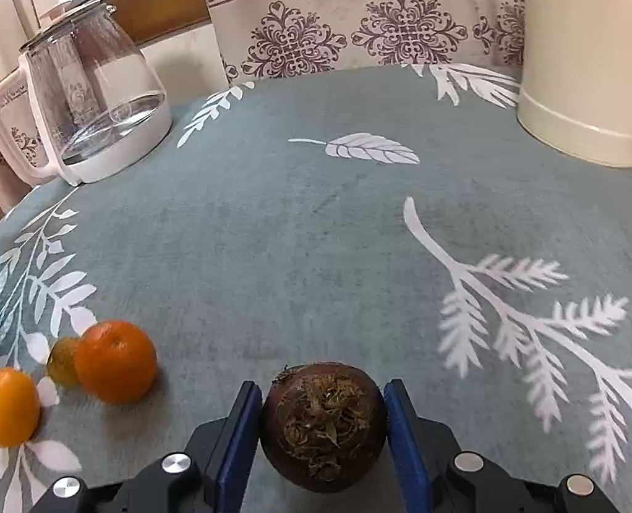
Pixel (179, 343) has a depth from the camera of 17.5 cm.
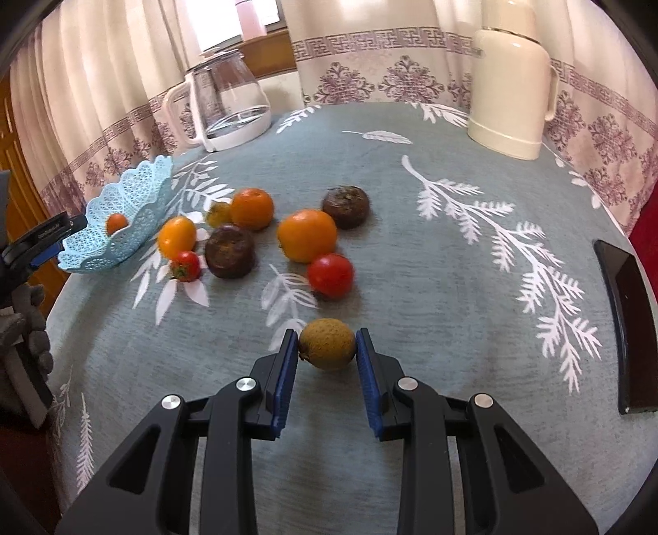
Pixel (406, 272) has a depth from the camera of 16.3 cm.
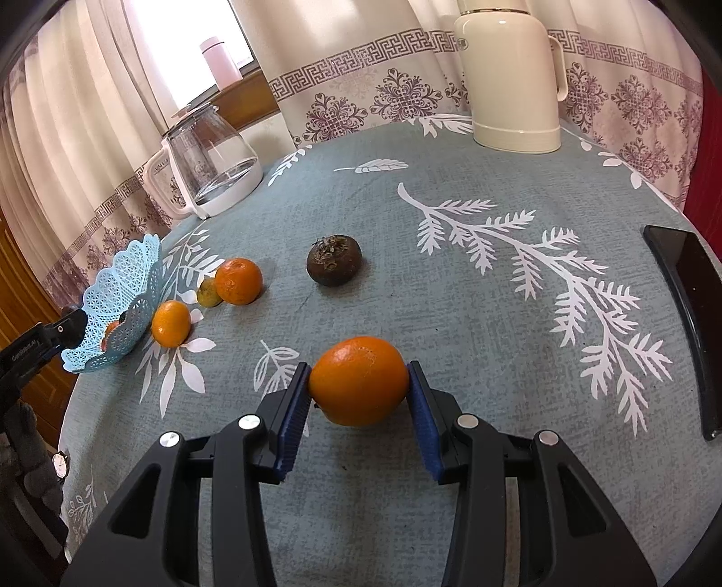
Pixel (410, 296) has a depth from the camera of 16.6 cm.
